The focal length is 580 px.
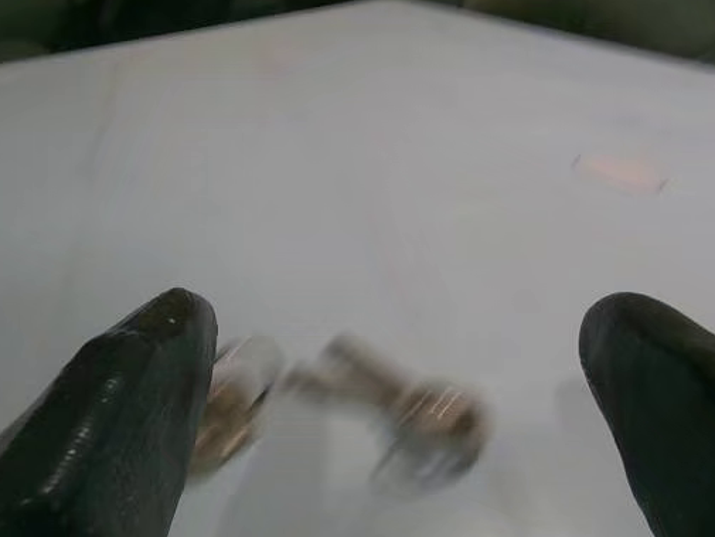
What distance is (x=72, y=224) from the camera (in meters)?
0.211

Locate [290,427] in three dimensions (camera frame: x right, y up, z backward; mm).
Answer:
(-16, -39, -138)

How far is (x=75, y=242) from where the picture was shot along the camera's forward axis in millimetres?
201

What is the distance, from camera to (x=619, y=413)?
0.290 ft

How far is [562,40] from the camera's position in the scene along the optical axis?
0.570 m

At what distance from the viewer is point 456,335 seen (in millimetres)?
171

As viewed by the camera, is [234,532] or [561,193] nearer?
[234,532]

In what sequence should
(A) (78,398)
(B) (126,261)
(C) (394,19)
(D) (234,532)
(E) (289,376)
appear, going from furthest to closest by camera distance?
1. (C) (394,19)
2. (B) (126,261)
3. (E) (289,376)
4. (D) (234,532)
5. (A) (78,398)

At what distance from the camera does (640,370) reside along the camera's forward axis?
0.271 feet

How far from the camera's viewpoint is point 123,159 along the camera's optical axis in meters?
0.261

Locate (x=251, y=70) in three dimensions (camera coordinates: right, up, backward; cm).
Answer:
(-7.5, 13.9, -40.5)

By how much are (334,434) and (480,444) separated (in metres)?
0.035

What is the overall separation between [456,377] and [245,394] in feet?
0.185

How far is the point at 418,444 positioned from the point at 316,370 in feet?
0.114

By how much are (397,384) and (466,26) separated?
1.755 ft

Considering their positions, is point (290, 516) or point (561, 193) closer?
point (290, 516)

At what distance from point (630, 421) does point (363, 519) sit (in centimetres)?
6.2

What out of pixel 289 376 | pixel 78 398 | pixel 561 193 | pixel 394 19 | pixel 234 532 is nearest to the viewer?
pixel 78 398

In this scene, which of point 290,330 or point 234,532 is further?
point 290,330

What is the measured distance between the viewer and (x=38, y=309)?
17.0cm

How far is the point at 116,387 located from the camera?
0.216 feet

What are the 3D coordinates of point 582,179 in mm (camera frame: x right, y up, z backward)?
(115, 45, -292)

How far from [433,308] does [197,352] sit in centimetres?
10.6
